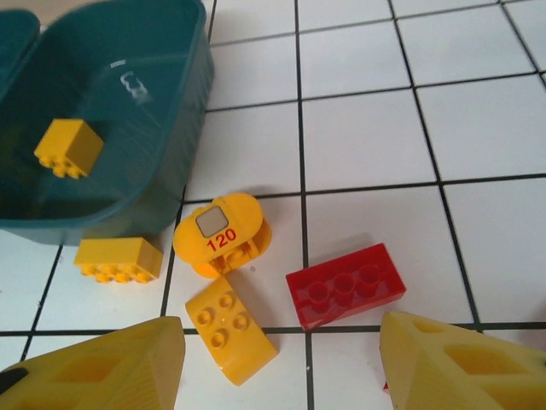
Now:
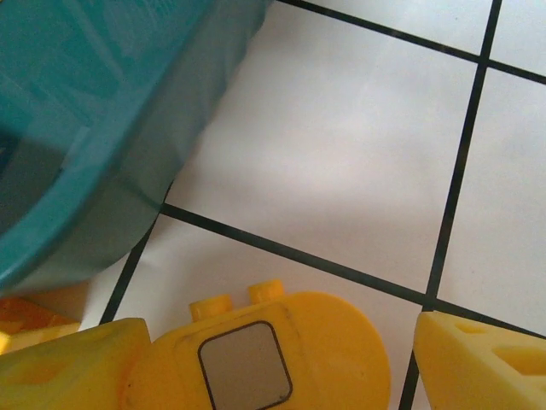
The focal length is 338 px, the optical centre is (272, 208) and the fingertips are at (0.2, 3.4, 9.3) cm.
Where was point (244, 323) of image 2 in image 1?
[209, 208]
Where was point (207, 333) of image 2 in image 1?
[197, 214]
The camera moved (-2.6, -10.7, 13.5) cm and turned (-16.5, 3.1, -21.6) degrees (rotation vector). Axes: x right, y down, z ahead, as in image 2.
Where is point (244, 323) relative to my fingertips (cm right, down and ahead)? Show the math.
Match in image 1: (209, 208)
Lens distortion: small
Corrected for the turn = (209, 208) rotated by (16.5, -3.1, 21.6) degrees = (210, 81)
Shift in y = 81 - 323 = -242 px
Pixels from centre = 81 - 208 = -127 px
Depth = (focal length × move down - pixels from centre × move ahead) / shift = (338 × (-10.7) - (-127) × 13.5) / (-242) = (-3616.6 - (-1714.5)) / (-242) = -1902.1 / (-242) = 7.9 cm
Right of the camera = (x - centre x) × depth / focal length = (244 - 272) × 7.9 / 338 = -0.7 cm
Down from the camera = (y - centre y) × depth / focal length = (323 - 208) × 7.9 / 338 = 2.7 cm
Offset = (right, down, depth) - fingertips = (-0.7, 2.7, 7.9) - (0.2, 3.4, 9.3) = (-0.9, -0.7, -1.4) cm
Would closing now pinch that exact spot? maybe
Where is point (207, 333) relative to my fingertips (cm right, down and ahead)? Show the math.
Match in image 1: (197, 214)
Lens distortion: small
Corrected for the turn = (197, 214) rotated by (16.5, -3.1, 21.6) degrees = (196, 82)
Shift in y = 82 - 333 = -251 px
Pixels from centre = 82 - 208 = -126 px
Depth = (focal length × move down - pixels from centre × move ahead) / shift = (338 × (-10.7) - (-126) × 13.5) / (-251) = (-3616.6 - (-1701)) / (-251) = -1915.6 / (-251) = 7.6 cm
Right of the camera = (x - centre x) × depth / focal length = (207 - 272) × 7.6 / 338 = -1.5 cm
Down from the camera = (y - centre y) × depth / focal length = (333 - 208) × 7.6 / 338 = 2.8 cm
Offset = (right, down, depth) - fingertips = (-1.5, 2.8, 7.6) - (0.2, 3.4, 9.3) = (-1.7, -0.6, -1.7) cm
Would closing now pinch that exact spot? maybe
